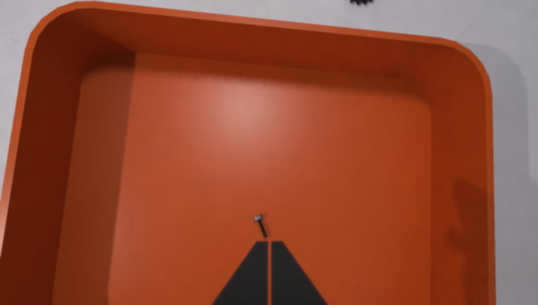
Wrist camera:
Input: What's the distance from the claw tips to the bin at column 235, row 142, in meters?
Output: 0.174 meters
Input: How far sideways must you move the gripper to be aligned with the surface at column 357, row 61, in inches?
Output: right by 2.6 inches
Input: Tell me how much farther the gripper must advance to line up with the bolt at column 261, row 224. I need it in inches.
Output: 4.8 inches
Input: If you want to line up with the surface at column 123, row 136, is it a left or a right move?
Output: left
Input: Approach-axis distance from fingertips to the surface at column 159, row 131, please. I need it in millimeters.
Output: 164 millimeters
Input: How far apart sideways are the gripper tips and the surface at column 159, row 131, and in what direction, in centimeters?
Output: left by 8.4 centimeters
